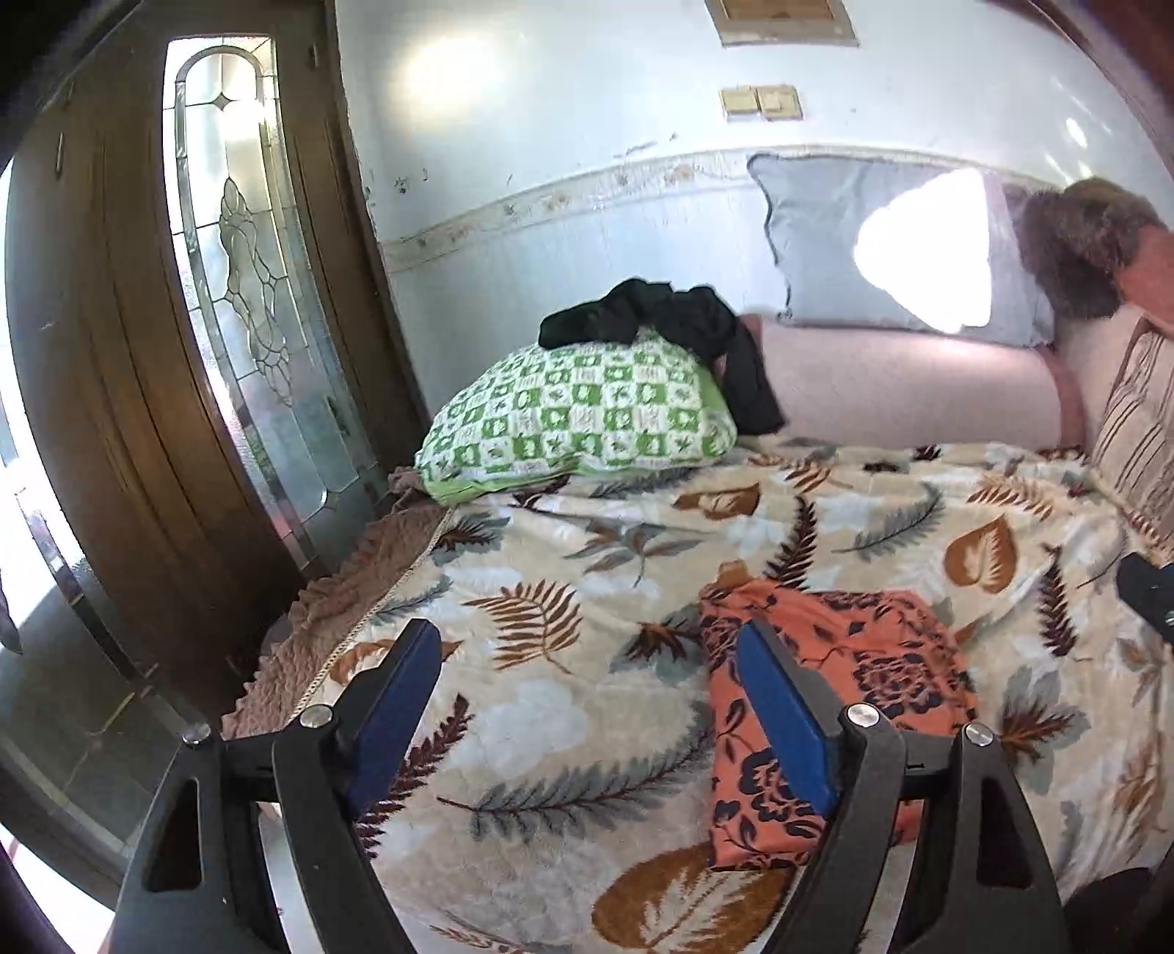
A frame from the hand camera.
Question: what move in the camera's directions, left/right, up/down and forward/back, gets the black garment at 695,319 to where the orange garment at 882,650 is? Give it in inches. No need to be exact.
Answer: right 2, down 17, back 16

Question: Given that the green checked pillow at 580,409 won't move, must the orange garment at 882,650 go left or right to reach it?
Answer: left

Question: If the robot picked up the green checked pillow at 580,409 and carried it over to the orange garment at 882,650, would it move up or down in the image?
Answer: down

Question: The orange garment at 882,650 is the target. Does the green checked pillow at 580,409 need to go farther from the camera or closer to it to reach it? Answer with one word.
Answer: closer

